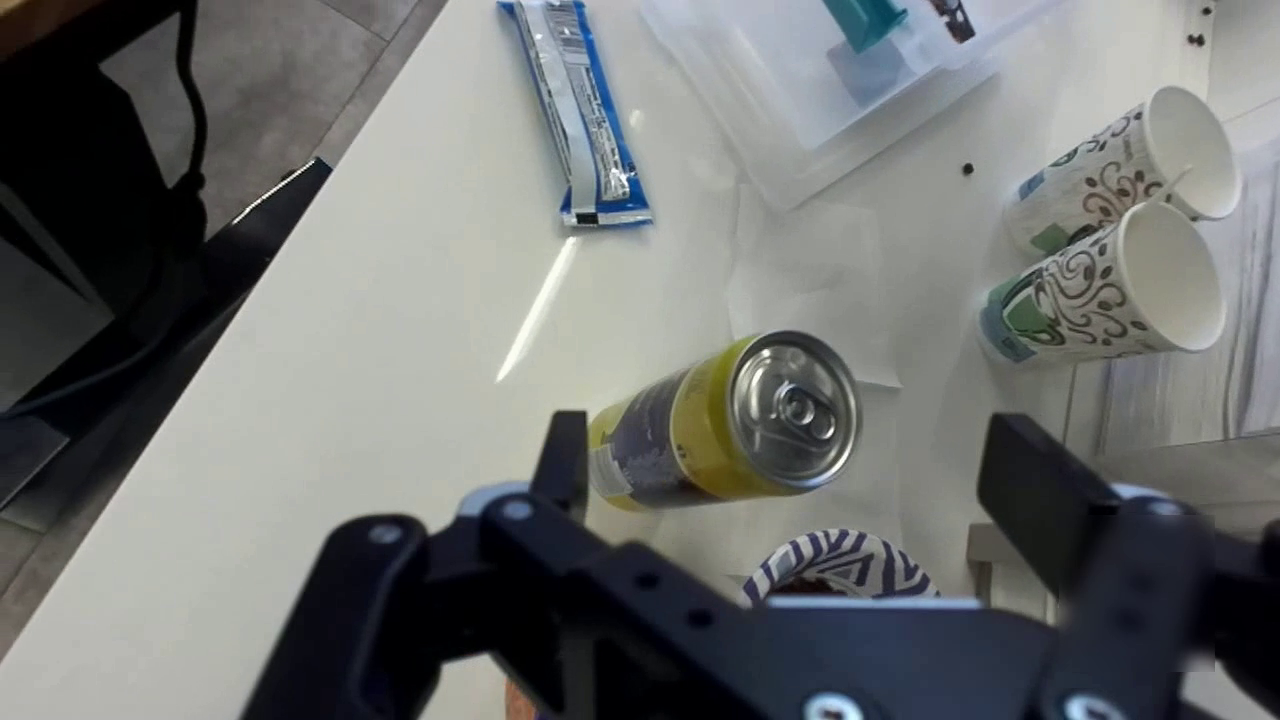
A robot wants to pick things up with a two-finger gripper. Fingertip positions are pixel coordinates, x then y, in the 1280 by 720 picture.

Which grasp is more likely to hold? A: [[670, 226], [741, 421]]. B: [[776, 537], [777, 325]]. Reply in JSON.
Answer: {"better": "B", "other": "finger_hits_object"}

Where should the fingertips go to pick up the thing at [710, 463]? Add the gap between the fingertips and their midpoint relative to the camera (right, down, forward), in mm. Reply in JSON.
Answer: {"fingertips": [[717, 321], [778, 524]], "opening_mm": 78, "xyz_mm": [38, 21, 270]}

